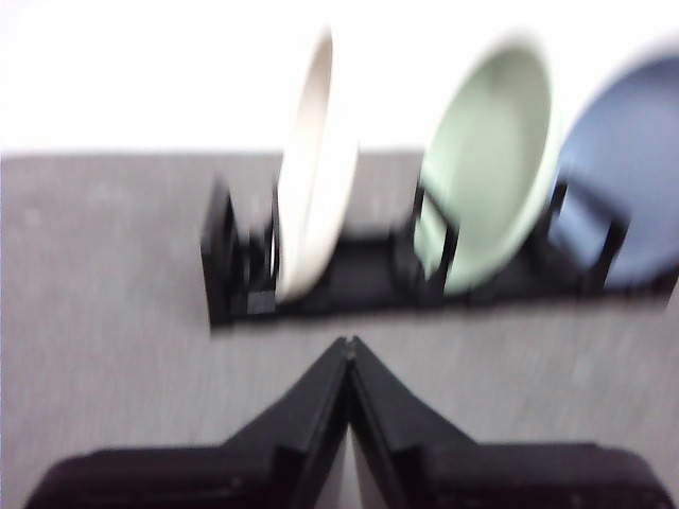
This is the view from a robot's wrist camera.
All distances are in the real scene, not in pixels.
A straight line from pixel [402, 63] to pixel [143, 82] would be 14.6 inches long.
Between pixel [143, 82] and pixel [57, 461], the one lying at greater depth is pixel [143, 82].
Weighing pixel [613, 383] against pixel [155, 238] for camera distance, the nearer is pixel [613, 383].
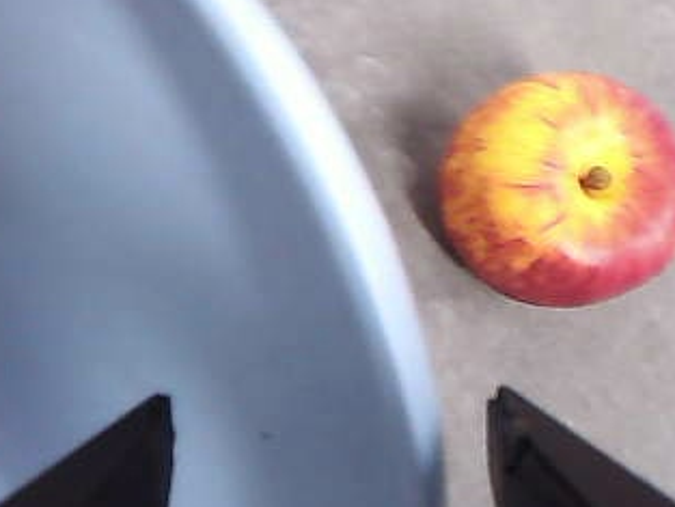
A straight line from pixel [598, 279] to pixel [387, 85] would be 4.3 inches long.
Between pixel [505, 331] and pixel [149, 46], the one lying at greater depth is pixel [505, 331].
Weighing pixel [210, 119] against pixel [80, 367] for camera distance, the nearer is pixel [210, 119].
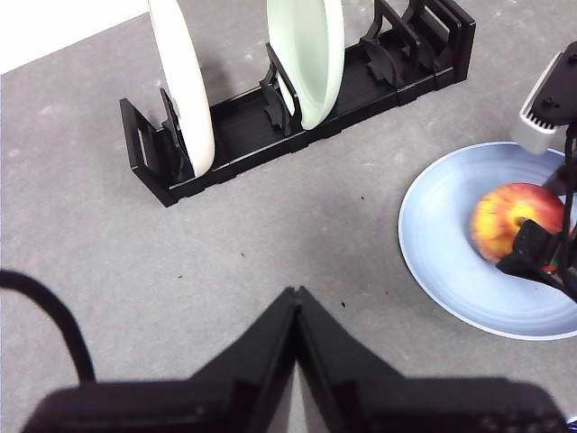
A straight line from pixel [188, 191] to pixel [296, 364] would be 16.1 inches long.
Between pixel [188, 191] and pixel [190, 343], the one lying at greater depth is pixel [188, 191].
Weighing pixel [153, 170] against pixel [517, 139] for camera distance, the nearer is pixel [517, 139].
